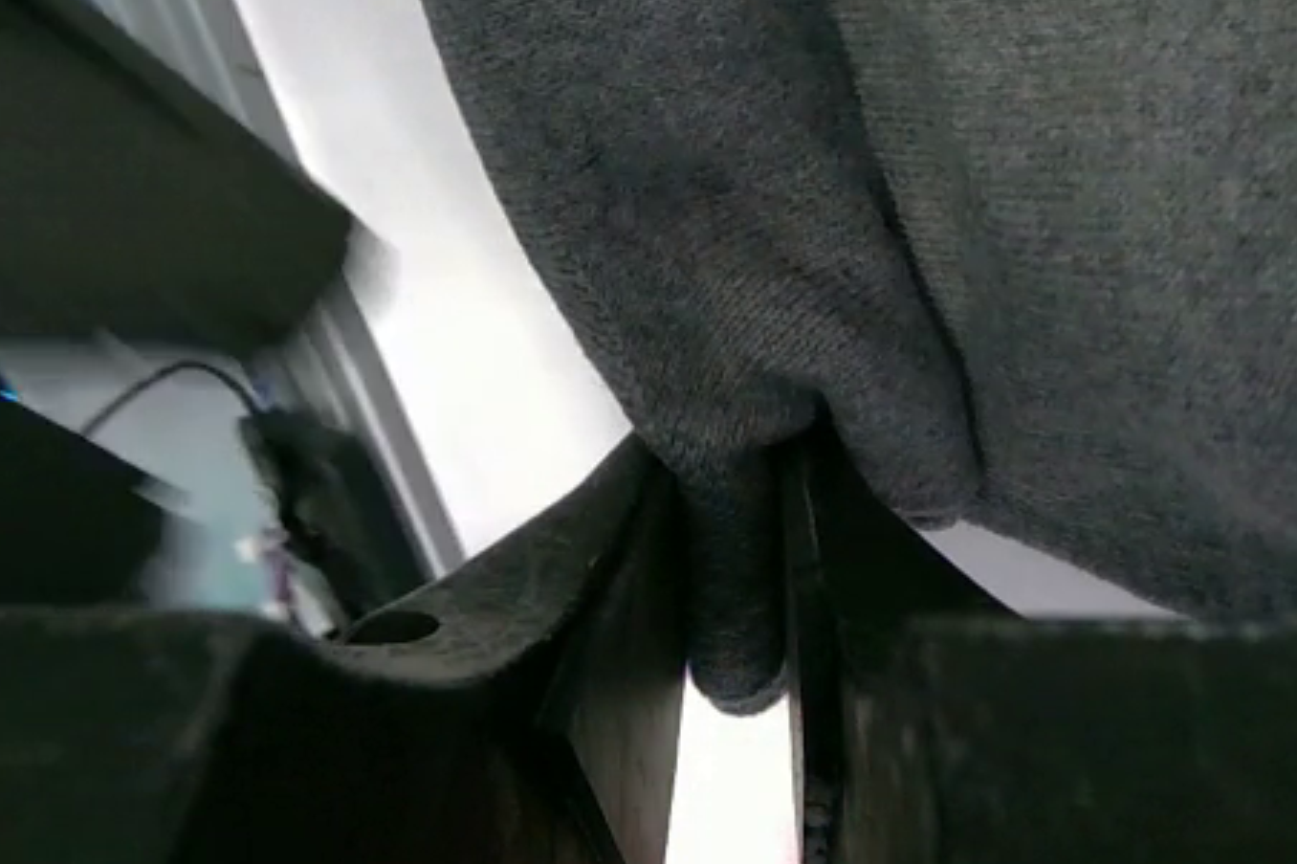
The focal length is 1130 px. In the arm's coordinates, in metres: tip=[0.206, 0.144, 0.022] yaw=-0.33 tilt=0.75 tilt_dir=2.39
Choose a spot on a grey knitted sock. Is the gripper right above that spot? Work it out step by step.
Grey knitted sock: at (1123, 93)
Where the gripper would land: (776, 394)
Offset right in the image ~ 0.043 m
Offset up in the image ~ 0.057 m
Image right, in the arm's axes = (cos(yaw), sin(yaw)) = (cos(-0.33), sin(-0.33)) = (0.946, -0.324)
Image up, in the arm's axes = (-sin(yaw), cos(yaw)) = (0.324, 0.946)
Move = offset right * image right + offset up * image up = 0.043 * (0.946, -0.324) + 0.057 * (0.324, 0.946) = (0.059, 0.040) m
Goal = tip + move = (0.206, 0.144) + (0.059, 0.040) = (0.265, 0.184) m
Distance to move = sqrt(0.059**2 + 0.040**2) = 0.071 m
Lined up (within 0.02 m)? 0.071 >= 0.02, so no
